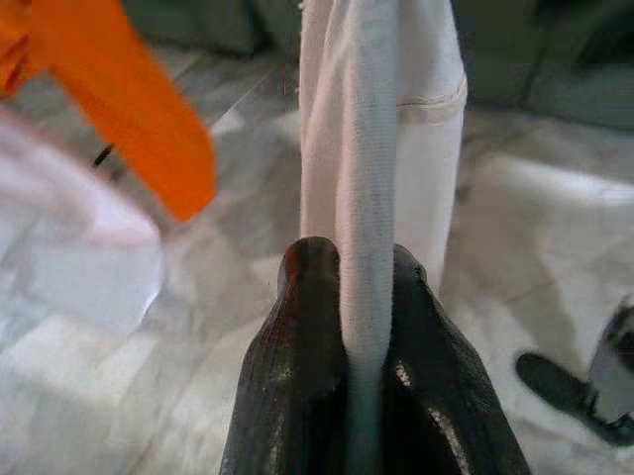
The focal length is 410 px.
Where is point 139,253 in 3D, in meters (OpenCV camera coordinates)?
(-0.395, 0.040, 0.871)

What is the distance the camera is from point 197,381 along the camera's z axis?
2.814 ft

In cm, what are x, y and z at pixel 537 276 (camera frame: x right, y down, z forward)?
(45.4, 8.6, 84.2)

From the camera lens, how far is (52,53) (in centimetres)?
56.4

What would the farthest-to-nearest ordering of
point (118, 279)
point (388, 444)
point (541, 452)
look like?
point (118, 279), point (541, 452), point (388, 444)

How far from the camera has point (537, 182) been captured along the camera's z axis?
0.915 meters

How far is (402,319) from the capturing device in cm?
6.3

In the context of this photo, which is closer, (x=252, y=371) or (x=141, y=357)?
(x=252, y=371)

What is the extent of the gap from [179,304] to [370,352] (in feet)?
3.167

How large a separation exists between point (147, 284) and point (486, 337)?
0.734 m

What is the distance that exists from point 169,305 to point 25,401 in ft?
1.294

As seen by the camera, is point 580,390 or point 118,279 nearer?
point 580,390

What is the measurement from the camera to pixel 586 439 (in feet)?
2.171

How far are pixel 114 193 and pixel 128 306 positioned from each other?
0.249 metres

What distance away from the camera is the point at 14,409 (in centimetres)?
92.7

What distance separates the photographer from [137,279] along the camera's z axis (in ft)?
2.847

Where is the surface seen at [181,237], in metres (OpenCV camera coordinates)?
(-0.361, 0.004, 1.040)

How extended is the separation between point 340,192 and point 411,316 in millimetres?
23

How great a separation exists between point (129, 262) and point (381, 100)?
0.891 meters

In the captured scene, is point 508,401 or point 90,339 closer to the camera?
point 508,401

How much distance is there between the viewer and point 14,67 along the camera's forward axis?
52.7 cm

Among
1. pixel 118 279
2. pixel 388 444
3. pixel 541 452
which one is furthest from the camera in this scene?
pixel 118 279

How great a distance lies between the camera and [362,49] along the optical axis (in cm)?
6.5
